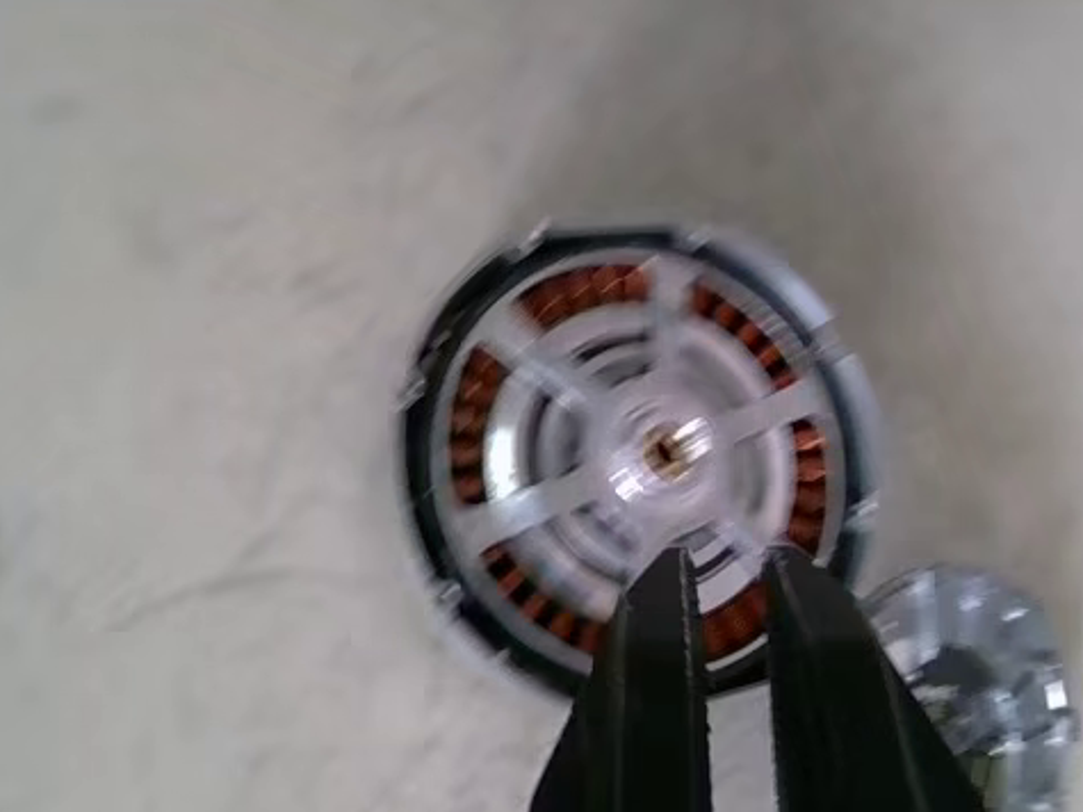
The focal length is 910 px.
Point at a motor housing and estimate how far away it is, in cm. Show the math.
Pixel: (639, 452)
Edge pixels: (403, 464), (875, 449)
Span in the image = √((875 − 403)² + (464 − 449)²) = 472 px
Physical span ≈ 8.5 cm
Distance from the camera = focal length × physical span / span in the image = 910 × 8.5 / 472 = 16.4 cm
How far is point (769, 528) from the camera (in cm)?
16.1
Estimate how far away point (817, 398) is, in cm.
16.6
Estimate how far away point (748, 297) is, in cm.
16.5
